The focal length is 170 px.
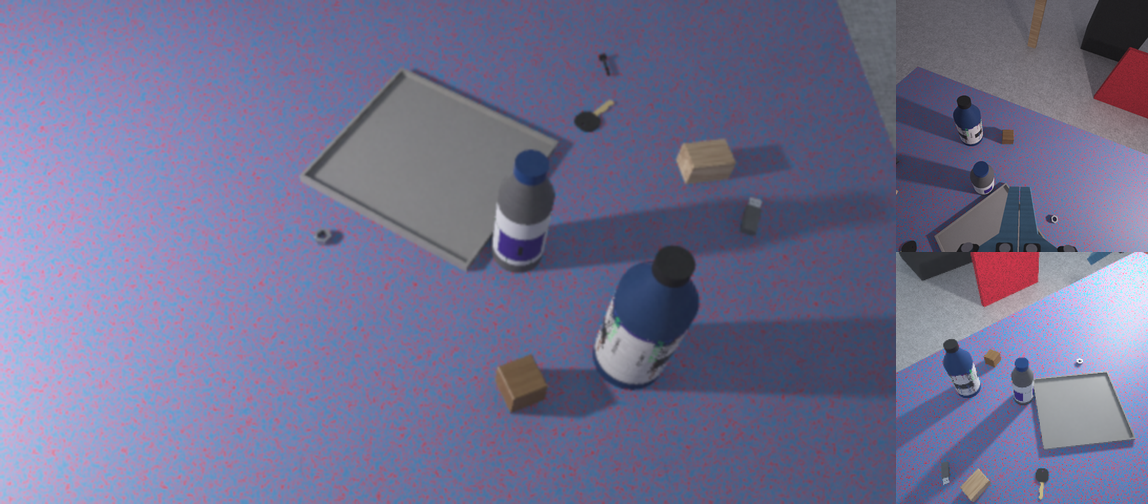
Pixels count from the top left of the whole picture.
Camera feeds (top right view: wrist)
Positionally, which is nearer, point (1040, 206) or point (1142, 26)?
point (1040, 206)

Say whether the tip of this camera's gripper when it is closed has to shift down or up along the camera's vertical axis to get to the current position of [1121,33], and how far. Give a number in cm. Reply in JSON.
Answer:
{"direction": "up", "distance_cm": 98.6}

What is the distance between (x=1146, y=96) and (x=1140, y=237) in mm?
1281

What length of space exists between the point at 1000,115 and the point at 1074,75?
4.497ft

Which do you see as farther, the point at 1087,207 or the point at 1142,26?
the point at 1142,26

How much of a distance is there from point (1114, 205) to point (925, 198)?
1.637 feet

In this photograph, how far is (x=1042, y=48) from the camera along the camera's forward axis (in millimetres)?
1886

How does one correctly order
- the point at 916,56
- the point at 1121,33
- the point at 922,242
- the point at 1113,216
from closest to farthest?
the point at 922,242, the point at 1113,216, the point at 916,56, the point at 1121,33

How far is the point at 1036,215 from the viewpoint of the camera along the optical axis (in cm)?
43.2

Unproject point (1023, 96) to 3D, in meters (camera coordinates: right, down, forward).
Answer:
(0.010, -0.255, 1.469)

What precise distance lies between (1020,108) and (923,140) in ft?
1.06

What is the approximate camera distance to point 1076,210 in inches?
17.77

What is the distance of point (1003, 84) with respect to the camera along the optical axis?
59.38 inches

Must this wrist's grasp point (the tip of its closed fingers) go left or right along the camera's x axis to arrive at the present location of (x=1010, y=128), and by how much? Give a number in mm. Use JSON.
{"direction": "left", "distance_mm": 38}

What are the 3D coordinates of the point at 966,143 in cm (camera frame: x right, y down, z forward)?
(-15.9, 5.0, 49.0)

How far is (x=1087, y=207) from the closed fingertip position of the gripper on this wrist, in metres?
0.42

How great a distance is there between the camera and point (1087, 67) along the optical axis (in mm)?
1819

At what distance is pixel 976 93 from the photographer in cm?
61.4

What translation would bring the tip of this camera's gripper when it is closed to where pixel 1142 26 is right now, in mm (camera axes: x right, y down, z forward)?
(1152, -996, 1496)

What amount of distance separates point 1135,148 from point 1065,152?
1.11m

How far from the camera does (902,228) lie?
38.1cm

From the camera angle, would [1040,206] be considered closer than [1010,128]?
Yes

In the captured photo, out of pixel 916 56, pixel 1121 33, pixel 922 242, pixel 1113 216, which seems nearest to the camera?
pixel 922 242

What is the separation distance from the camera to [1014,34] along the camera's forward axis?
195.2 centimetres

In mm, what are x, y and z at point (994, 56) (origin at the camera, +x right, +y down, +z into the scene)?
(-277, -696, 1696)

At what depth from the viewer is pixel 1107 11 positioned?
5.318 feet

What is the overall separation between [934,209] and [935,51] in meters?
1.64
